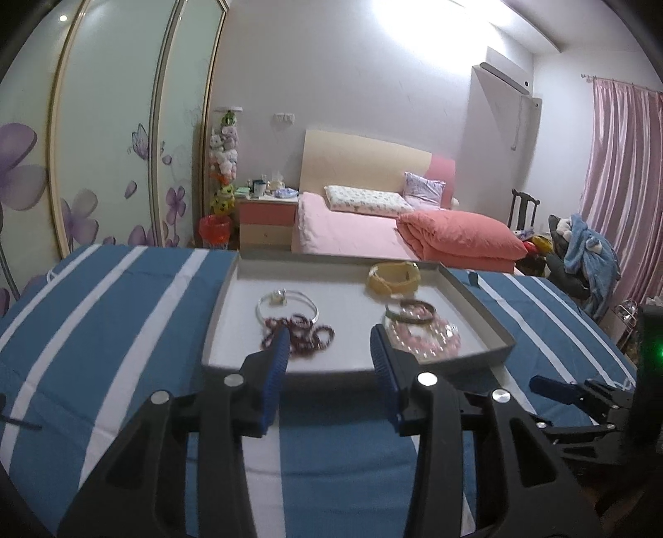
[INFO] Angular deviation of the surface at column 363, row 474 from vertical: 90 deg
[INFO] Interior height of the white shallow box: 3.1 cm
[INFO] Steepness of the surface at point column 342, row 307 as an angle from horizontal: 0 deg
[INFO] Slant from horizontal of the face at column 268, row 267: 50 deg
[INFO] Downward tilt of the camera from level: 27 deg
